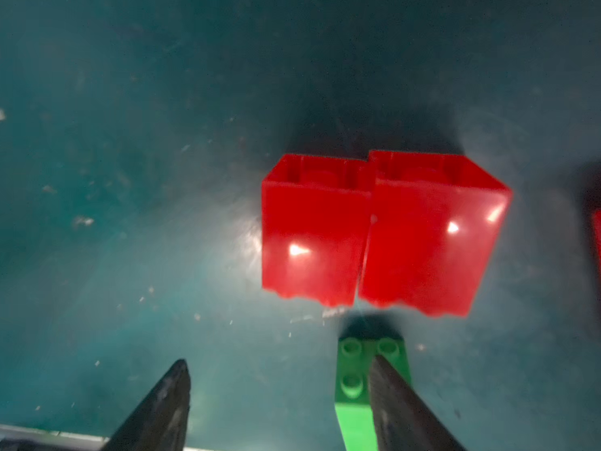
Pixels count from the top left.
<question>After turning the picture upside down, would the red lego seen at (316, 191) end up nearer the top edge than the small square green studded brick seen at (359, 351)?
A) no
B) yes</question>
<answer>A) no</answer>
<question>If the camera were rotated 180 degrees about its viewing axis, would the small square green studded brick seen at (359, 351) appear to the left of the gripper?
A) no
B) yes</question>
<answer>B) yes</answer>
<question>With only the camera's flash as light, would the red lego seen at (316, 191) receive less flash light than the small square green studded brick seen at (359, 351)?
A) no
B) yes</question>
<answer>A) no</answer>
